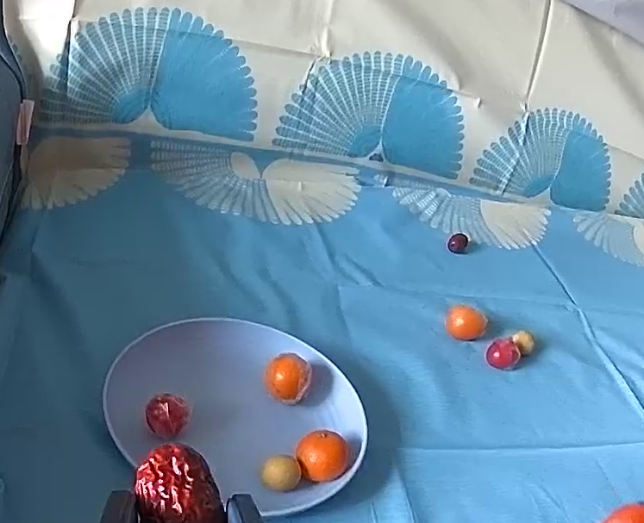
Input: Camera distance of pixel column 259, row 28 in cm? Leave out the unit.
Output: 76.0
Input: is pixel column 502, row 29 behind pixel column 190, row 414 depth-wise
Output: Yes
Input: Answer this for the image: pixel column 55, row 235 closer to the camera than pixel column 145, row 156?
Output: Yes
